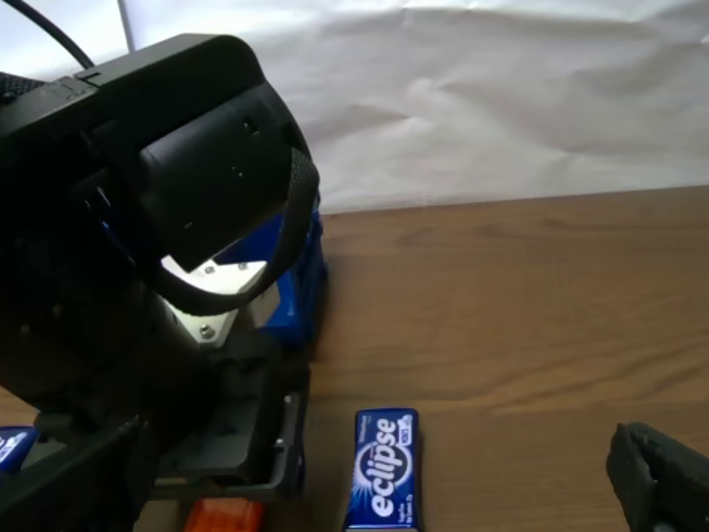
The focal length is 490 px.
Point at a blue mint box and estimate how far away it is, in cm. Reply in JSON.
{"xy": [385, 492], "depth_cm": 25.2}
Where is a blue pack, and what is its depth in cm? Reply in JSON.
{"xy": [8, 441], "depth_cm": 30.2}
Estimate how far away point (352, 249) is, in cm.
54.1
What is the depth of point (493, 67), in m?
0.531
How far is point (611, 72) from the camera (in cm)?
53.2
